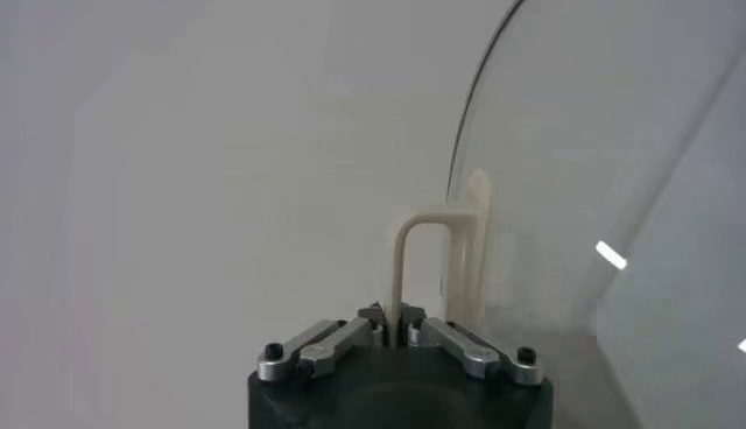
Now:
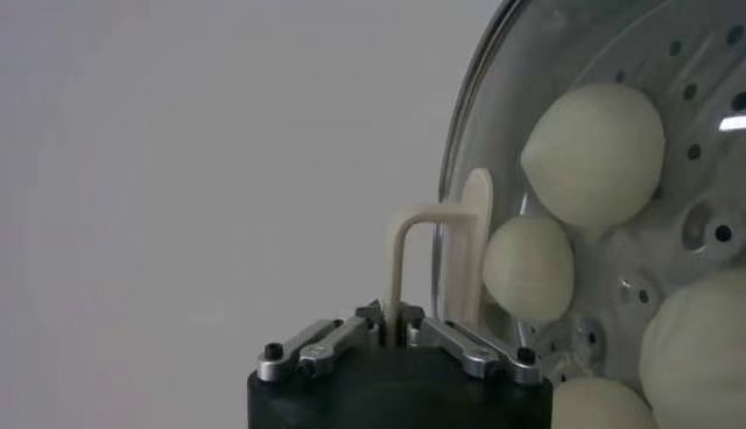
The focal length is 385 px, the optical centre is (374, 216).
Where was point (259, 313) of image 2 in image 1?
out of view
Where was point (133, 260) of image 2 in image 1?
out of view
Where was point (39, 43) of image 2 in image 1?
out of view
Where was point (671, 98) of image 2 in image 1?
out of view
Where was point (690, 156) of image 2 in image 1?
out of view
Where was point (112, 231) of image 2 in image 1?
out of view
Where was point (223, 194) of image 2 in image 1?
out of view
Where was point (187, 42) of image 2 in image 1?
out of view
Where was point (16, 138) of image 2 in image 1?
out of view
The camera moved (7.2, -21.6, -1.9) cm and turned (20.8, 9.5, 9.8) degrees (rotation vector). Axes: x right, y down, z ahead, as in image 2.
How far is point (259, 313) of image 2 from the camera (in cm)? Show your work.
Match in image 1: out of view, so can't triangulate
Depth by eye ≈ 50.3 cm
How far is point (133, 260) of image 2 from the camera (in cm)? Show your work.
Match in image 1: out of view, so can't triangulate
Depth by eye ≈ 47.5 cm
